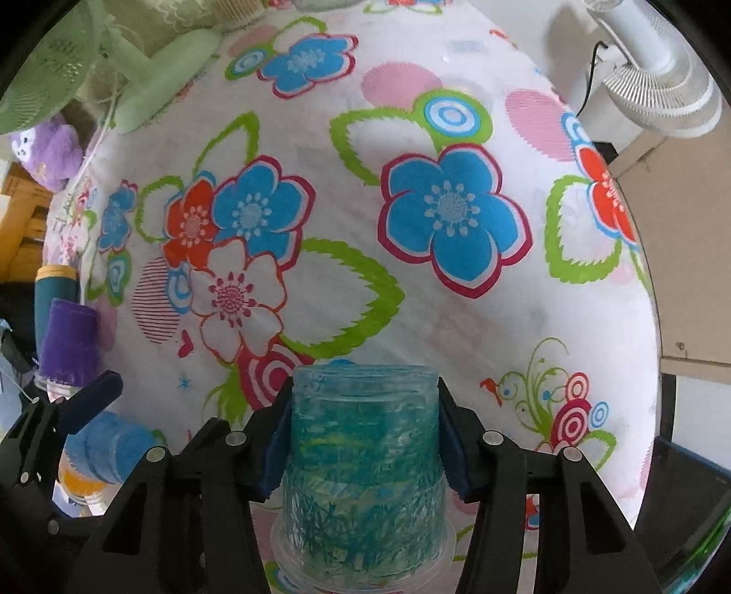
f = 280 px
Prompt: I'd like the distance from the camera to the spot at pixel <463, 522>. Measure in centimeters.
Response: 12.6 cm

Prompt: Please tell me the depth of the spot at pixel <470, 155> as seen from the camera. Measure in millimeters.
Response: 134 mm

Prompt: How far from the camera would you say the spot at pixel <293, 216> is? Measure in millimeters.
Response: 149 mm

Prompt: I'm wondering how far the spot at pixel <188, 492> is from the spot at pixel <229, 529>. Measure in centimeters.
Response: 3.2 cm

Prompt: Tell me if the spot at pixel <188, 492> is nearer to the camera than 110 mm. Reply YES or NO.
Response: YES

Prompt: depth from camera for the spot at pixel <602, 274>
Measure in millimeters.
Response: 119 mm

